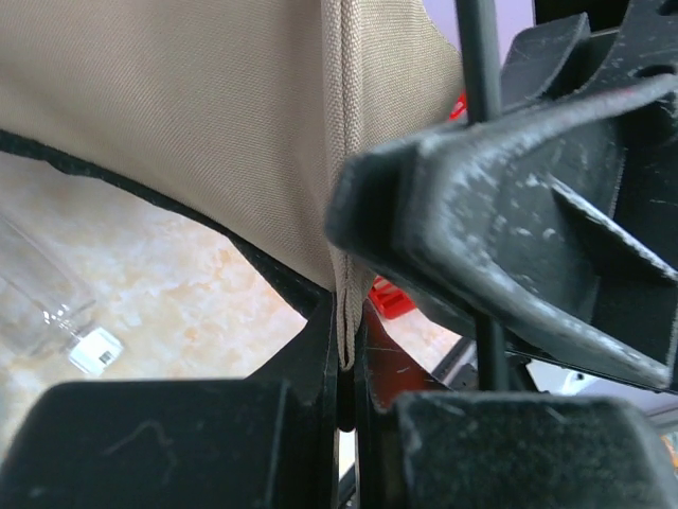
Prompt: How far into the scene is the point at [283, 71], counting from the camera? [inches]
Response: about 5 inches

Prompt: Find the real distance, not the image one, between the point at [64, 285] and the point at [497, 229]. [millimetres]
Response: about 386 millimetres

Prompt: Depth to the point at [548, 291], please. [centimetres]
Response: about 7 centimetres

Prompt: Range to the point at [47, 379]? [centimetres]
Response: about 32 centimetres

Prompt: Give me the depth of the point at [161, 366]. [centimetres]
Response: about 38 centimetres

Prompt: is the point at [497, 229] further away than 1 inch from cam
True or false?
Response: true

